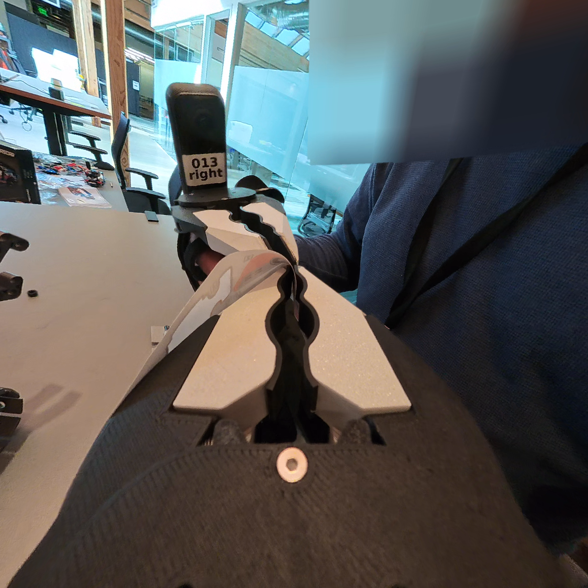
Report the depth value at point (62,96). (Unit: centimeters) Depth: 181.6 centimeters.
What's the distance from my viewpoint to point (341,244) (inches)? That's 15.9 inches.
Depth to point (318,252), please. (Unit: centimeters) Roughly 37.7 centimeters from the viewpoint.
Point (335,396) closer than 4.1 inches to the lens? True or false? True.
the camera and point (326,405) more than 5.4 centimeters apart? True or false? True.
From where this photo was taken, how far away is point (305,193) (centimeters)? Close to 327.4 centimeters.
